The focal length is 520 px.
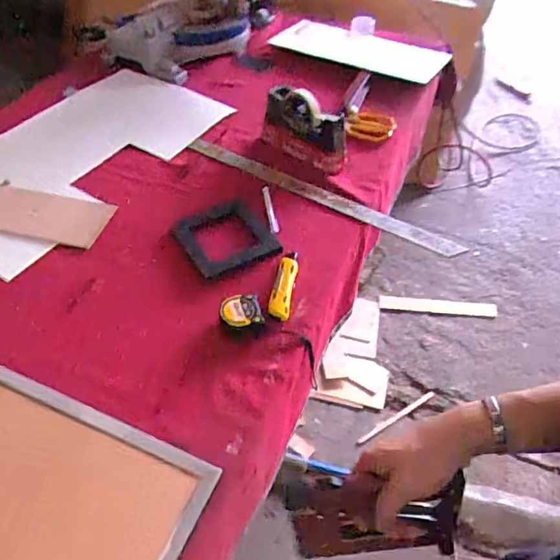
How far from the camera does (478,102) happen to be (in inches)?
94.75

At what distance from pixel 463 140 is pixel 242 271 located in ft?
6.377

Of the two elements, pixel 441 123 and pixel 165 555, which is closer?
pixel 165 555

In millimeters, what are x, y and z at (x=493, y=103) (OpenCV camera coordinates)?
(1028, -848, 2511)

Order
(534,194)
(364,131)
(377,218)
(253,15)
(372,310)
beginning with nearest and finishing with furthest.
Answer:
(377,218) → (364,131) → (253,15) → (372,310) → (534,194)

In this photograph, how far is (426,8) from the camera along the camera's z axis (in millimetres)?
2130

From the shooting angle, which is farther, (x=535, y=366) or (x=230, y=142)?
(x=535, y=366)

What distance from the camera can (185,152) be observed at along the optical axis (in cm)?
106.9

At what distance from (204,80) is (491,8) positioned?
1.757 meters

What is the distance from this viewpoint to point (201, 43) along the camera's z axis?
4.617 feet

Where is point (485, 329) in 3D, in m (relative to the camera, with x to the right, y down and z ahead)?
(0.709, 0.170, 1.797)

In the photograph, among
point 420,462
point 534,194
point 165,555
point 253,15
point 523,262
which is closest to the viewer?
point 420,462

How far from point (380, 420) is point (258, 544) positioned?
1.636 ft

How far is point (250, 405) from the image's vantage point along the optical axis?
758 mm

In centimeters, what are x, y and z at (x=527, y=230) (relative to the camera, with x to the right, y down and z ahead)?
(102.5, -20.5, 216.3)

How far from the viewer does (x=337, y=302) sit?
102.5 cm

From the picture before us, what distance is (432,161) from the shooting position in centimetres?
218.2

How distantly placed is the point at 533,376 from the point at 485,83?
1419mm

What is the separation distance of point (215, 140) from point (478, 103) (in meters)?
1.683

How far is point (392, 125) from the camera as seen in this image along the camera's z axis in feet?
3.894

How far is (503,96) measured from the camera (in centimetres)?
253.9

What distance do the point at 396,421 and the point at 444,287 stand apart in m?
0.605

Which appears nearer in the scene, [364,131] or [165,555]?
[165,555]
